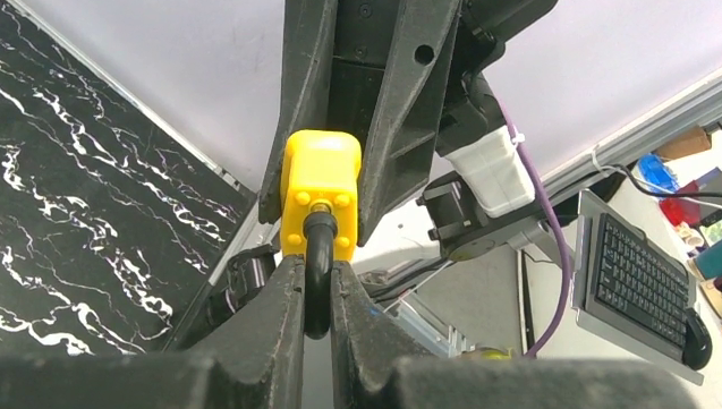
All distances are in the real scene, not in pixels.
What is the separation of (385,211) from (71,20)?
0.78 m

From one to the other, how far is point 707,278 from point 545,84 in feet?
8.28

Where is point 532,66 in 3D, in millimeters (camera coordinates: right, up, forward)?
(233, 189, 688)

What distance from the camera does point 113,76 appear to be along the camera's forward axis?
0.77m

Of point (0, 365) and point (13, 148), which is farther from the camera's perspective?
point (13, 148)

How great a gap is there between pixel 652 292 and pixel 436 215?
0.44 m

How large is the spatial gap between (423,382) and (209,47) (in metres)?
0.79

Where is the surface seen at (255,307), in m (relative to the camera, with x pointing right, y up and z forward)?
(-0.022, -0.021, 0.098)

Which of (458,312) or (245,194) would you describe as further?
(458,312)

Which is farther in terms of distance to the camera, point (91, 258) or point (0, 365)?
point (91, 258)

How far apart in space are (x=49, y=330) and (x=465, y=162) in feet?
1.54

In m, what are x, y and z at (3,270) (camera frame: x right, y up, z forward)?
(-0.392, -0.072, 0.504)

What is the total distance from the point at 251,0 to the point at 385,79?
0.57 metres

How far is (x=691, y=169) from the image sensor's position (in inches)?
132.48

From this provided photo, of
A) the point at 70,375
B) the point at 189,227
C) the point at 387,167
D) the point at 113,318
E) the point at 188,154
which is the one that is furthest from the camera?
the point at 188,154

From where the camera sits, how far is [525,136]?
750 millimetres

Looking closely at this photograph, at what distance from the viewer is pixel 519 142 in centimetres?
45.1

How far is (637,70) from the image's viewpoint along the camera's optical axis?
668mm

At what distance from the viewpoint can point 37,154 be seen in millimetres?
602

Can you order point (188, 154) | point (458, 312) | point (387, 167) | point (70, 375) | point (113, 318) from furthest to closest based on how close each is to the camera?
point (458, 312) > point (188, 154) > point (113, 318) > point (387, 167) > point (70, 375)

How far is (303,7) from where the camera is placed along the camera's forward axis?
209 mm

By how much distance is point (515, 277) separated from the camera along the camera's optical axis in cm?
339.5

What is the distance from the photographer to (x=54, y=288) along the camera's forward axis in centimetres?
53.3
